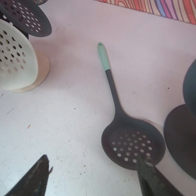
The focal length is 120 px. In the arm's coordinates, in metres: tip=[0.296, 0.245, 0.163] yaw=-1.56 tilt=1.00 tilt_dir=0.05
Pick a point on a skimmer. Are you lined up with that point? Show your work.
Skimmer: pixel (113, 90)
Where the gripper would land, going straight down: (96, 166)
Gap right in the image ≈ 0.043 m
Gap up in the image ≈ 0.150 m
Image right, in the arm's axes = (cos(yaw), sin(yaw)) = (cos(-1.56), sin(-1.56)) = (0.011, -1.000)
Image up, in the arm's axes = (-sin(yaw), cos(yaw)) = (1.000, 0.011)
Move = gap right * image right + gap up * image up = 0.043 * (0.011, -1.000) + 0.150 * (1.000, 0.011) = (0.150, -0.041) m
Goal = tip + move = (0.296, 0.245) + (0.150, -0.041) = (0.446, 0.204) m
Distance to move = sqrt(0.150^2 + (-0.041)^2) = 0.156 m
Lined up (within 0.02 m)? 0.156 >= 0.02, so no
